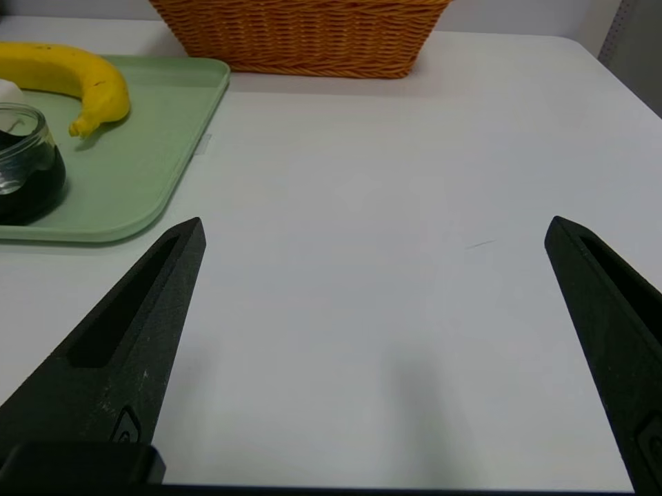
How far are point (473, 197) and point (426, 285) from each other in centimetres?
9.0

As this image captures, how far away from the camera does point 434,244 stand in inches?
10.34

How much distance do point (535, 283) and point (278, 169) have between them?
18.3 centimetres

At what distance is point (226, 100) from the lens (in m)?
0.397

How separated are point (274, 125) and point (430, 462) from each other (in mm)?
279

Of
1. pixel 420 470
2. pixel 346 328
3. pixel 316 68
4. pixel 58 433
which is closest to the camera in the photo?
pixel 58 433

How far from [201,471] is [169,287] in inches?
4.26

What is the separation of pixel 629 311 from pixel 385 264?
0.559 feet

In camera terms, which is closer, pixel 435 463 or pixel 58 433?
pixel 58 433

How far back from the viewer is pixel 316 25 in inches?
15.86

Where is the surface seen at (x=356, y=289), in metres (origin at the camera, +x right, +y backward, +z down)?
(0.014, -0.237, 0.022)

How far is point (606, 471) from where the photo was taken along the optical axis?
0.171 metres

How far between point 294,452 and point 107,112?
291mm

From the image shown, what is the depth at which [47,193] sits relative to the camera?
27.2 cm

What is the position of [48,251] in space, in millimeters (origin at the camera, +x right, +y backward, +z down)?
(-161, -255, 2)

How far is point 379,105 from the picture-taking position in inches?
15.48

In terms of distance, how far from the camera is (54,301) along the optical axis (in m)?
0.229

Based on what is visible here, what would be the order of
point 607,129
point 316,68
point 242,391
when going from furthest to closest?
1. point 316,68
2. point 607,129
3. point 242,391

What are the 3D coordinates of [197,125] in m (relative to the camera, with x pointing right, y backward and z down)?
(-0.107, -0.361, -0.099)

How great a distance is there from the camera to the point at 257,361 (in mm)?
205

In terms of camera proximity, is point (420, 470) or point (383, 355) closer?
point (420, 470)

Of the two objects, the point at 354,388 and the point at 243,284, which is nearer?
the point at 354,388

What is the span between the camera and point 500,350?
0.210 metres
